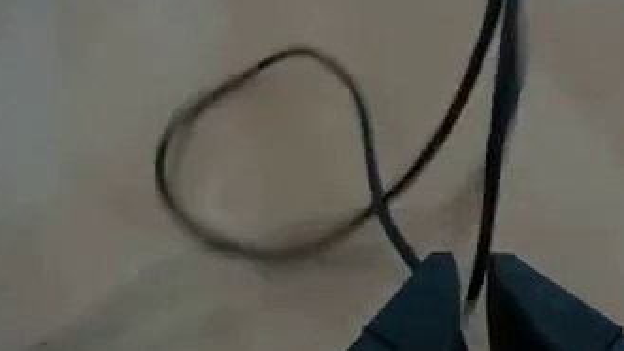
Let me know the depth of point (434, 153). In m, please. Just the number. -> 0.15
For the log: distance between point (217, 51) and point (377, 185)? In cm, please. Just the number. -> 8
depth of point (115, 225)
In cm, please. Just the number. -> 17
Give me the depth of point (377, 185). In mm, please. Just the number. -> 149
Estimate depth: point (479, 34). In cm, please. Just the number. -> 17
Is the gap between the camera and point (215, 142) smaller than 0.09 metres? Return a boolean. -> False
